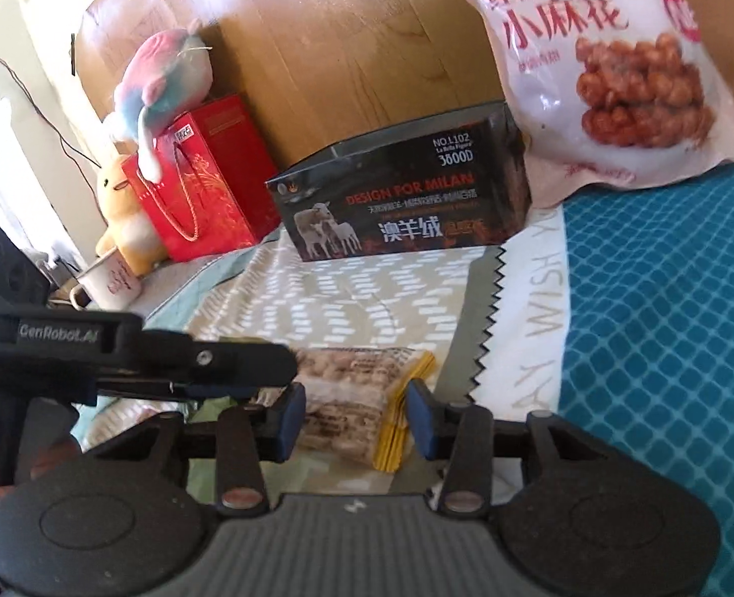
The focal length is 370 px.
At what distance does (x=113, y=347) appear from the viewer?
0.330 ft

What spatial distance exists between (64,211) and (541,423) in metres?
0.960

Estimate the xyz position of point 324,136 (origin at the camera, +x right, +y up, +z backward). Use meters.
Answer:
(-0.055, 0.215, -0.461)

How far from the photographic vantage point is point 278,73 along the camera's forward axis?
16.28 inches

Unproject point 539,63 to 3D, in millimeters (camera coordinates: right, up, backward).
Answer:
(122, 163, -204)

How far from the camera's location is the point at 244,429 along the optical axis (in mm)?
80

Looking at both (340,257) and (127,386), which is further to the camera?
(340,257)

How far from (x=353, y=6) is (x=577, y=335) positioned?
39.3 centimetres

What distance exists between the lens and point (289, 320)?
0.265m

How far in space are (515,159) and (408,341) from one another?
0.153 meters

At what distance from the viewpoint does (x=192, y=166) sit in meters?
0.430

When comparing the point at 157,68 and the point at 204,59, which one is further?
the point at 204,59

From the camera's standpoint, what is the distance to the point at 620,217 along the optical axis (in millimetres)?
196

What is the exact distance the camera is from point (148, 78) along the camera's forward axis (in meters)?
0.337

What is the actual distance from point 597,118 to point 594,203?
60 millimetres

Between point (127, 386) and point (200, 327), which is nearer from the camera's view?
point (127, 386)

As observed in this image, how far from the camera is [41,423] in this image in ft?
0.381

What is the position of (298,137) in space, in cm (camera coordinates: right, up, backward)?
(-9.2, 22.0, -47.4)

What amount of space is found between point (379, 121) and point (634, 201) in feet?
1.026

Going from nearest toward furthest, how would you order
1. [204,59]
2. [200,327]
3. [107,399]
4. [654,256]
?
[654,256]
[107,399]
[200,327]
[204,59]

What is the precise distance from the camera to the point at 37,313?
3.51 inches

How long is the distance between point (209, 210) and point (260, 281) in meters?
0.191

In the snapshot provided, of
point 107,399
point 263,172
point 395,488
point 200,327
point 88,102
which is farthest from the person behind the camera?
point 88,102
